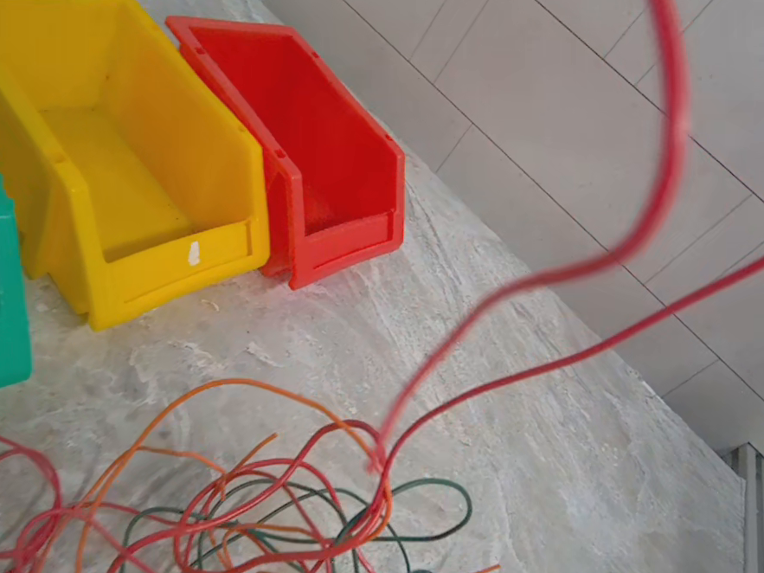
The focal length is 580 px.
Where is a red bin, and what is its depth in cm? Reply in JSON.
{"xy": [325, 235], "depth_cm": 36.3}
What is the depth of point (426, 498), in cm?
33.9
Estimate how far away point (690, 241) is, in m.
0.543
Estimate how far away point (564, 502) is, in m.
0.393
